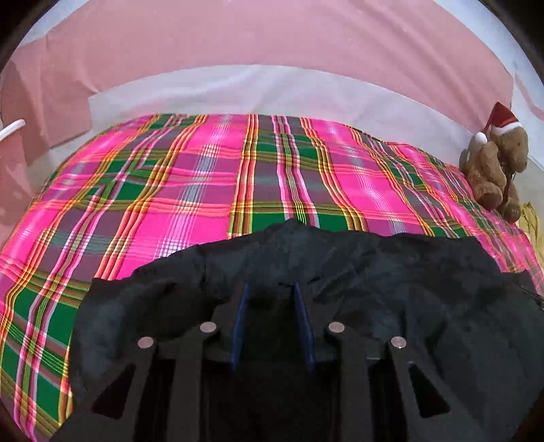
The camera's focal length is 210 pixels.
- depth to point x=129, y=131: 38.2 centimetres
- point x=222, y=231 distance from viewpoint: 21.0 centimetres
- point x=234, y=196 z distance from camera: 25.6 centimetres
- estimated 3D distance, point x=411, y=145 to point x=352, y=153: 35.6 centimetres
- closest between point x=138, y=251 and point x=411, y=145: point x=138, y=251
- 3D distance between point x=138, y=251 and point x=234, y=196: 13.2 centimetres
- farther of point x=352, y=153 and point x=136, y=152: point x=352, y=153
